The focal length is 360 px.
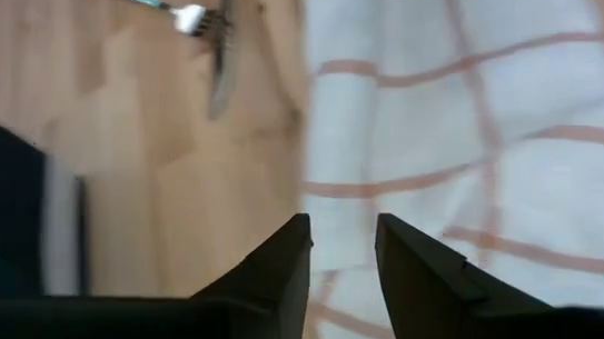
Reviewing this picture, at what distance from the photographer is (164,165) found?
0.297 metres

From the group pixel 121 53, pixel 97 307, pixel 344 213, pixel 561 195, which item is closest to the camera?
pixel 97 307

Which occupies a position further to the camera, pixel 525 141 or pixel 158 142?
pixel 158 142

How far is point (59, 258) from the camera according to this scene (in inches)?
10.29

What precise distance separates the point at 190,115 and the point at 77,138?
12.8 cm

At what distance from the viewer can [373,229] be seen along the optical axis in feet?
0.651

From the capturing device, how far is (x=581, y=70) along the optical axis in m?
0.182

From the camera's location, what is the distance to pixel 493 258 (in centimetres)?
16.8

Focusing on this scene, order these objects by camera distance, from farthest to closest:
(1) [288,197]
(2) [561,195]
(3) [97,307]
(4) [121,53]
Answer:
(4) [121,53] > (1) [288,197] > (2) [561,195] > (3) [97,307]

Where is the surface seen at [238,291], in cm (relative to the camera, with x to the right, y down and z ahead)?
(-1.1, 2.1, 6.1)

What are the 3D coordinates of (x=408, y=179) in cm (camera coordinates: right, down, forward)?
(6.0, 0.6, 20.1)

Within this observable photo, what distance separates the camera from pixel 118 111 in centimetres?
33.1

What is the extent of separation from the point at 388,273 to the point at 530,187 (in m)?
0.117

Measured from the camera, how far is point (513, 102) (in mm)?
188

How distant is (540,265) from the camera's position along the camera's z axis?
0.160 m

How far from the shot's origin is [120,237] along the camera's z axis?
0.960 feet

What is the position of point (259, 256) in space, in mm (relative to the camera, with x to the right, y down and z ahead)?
(-9, 18, 76)

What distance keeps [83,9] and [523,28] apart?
0.420 meters

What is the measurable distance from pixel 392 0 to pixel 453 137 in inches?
4.02

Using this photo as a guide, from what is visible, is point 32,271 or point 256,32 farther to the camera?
point 256,32

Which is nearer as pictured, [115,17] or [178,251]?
[178,251]

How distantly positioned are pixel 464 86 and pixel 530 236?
88 mm

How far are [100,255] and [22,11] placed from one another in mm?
344
